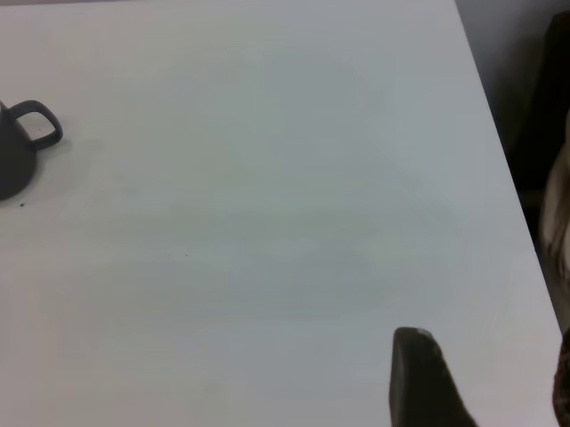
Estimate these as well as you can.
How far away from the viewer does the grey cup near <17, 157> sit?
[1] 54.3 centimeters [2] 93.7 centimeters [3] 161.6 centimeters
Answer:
1
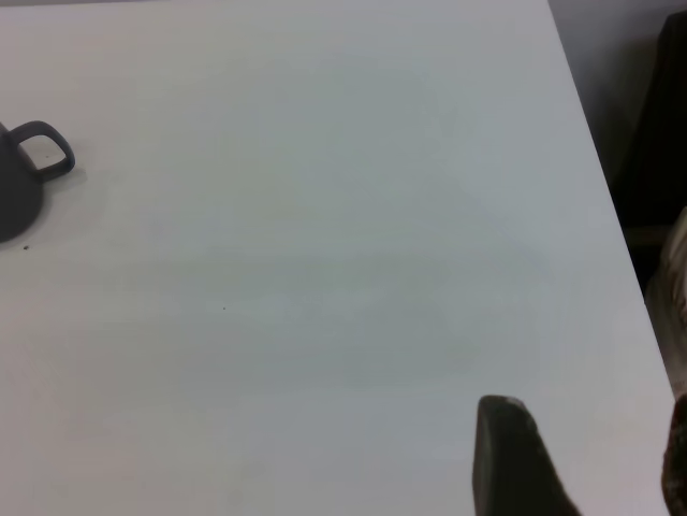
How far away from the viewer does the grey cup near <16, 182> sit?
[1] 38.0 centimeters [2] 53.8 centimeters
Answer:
2
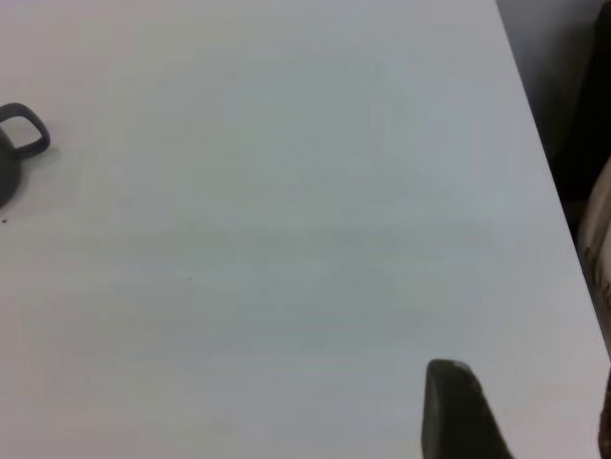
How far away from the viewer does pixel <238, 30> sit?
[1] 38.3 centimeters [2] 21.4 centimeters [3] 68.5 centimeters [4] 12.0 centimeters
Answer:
3
